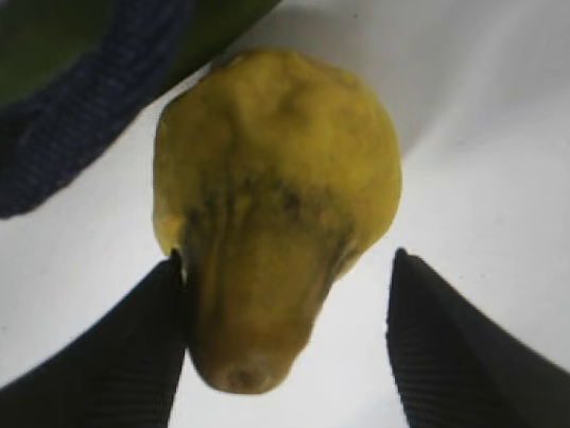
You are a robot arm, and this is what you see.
Q: Which has the larger distance to the camera, point (494, 182) or point (353, 176)? Tell me briefly.
A: Between point (494, 182) and point (353, 176), the one lying at greater depth is point (494, 182).
Q: How far from the camera would you say point (524, 193) is? Tell me briefly.
A: In this image, the depth of point (524, 193) is roughly 182 mm.
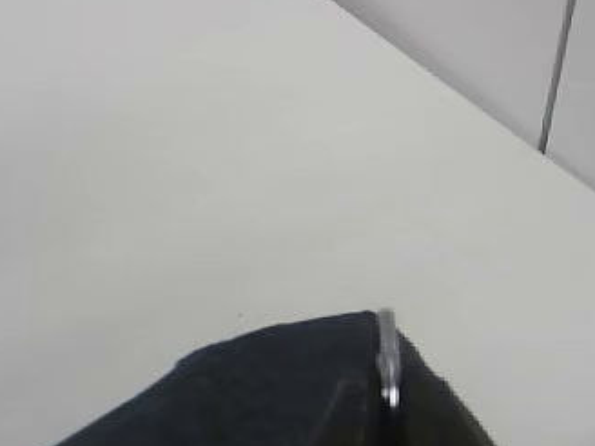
Q: Which has the larger distance to the camera, point (35, 191) or point (180, 325)? Tell me briefly.
A: Between point (35, 191) and point (180, 325), the one lying at greater depth is point (35, 191).
Q: How far from the camera would you say point (454, 28) is? Tell me briefly.
A: In this image, the depth of point (454, 28) is roughly 554 mm.
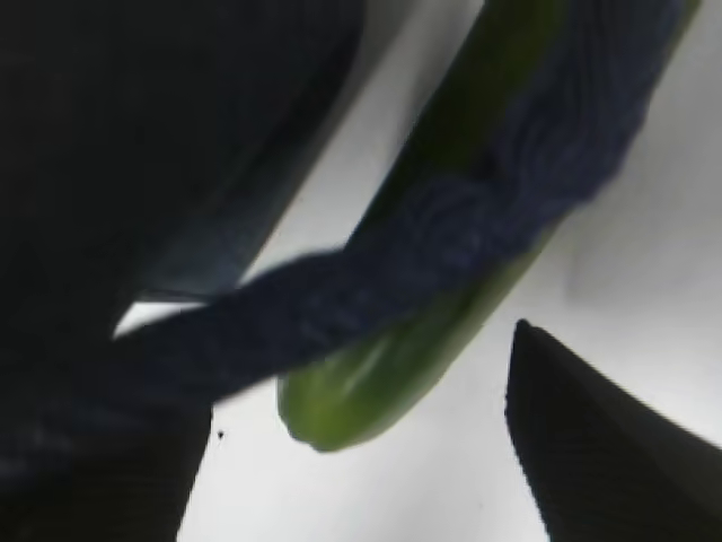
Q: Which has the larger distance to the camera, point (500, 501) or point (84, 456)? Tell me briefly.
A: Between point (500, 501) and point (84, 456), the one lying at greater depth is point (500, 501).
Q: How far from the camera would you say point (537, 474) is? Tell me briefly.
A: In this image, the depth of point (537, 474) is roughly 105 mm.
